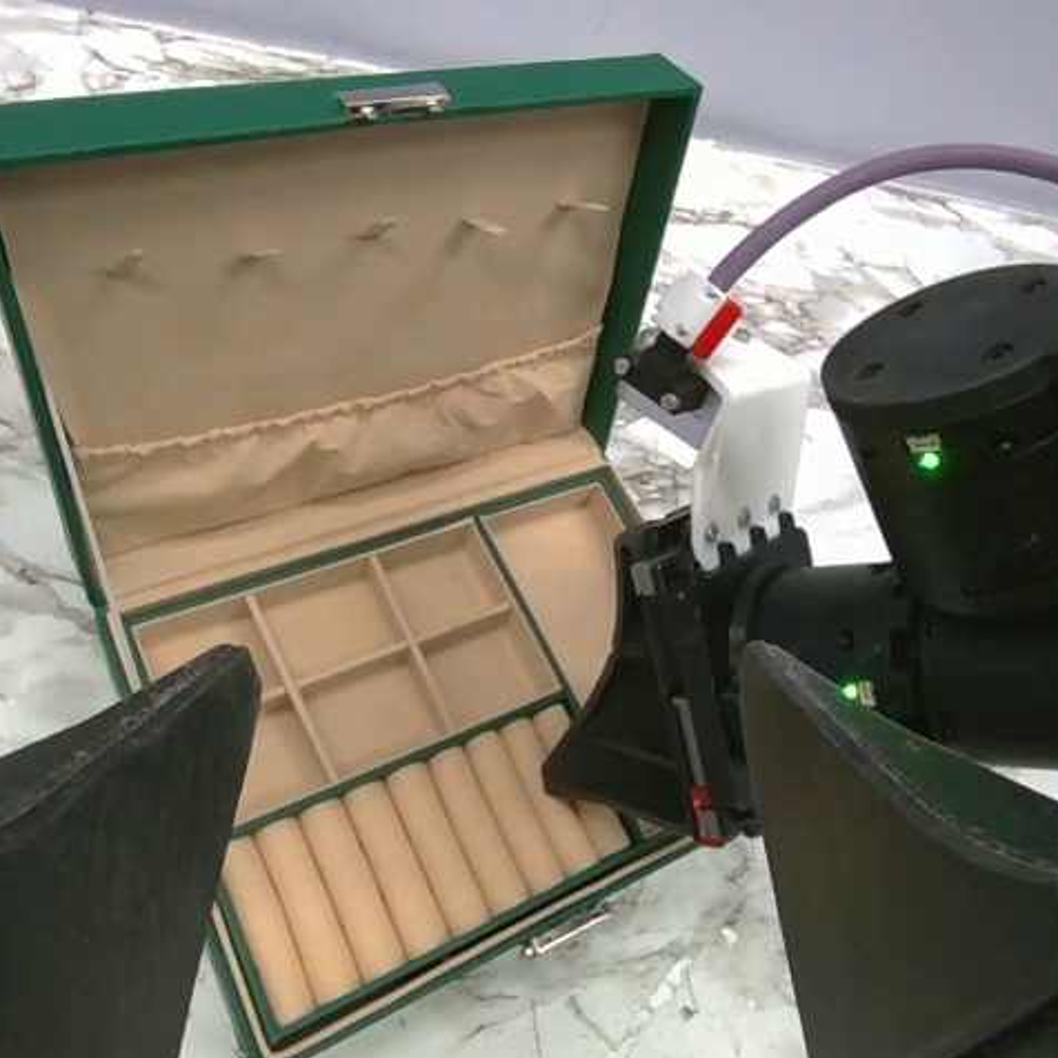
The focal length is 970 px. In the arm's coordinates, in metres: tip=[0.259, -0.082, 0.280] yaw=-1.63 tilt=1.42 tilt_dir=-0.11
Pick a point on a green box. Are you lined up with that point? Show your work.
Green box: pixel (321, 267)
Where the gripper would land if it went straight down: (345, 917)
Error right in the picture ≈ -0.037 m
Error up in the picture ≈ 0.182 m
Picture right, in the arm's axes = (cos(yaw), sin(yaw)) = (cos(-1.63), sin(-1.63)) = (-0.059, -0.998)
Picture up, in the arm's axes = (-sin(yaw), cos(yaw)) = (0.998, -0.059)
Move = error right × picture right + error up × picture up = -0.037 × (-0.059, -0.998) + 0.182 × (0.998, -0.059) = (0.184, 0.026) m
New position = tip + move = (0.259, -0.082) + (0.184, 0.026) = (0.443, -0.056) m
Distance to move = √(0.184² + 0.026²) = 0.186 m
Lined up (within 0.02 m)? 0.186 ≥ 0.02, so no
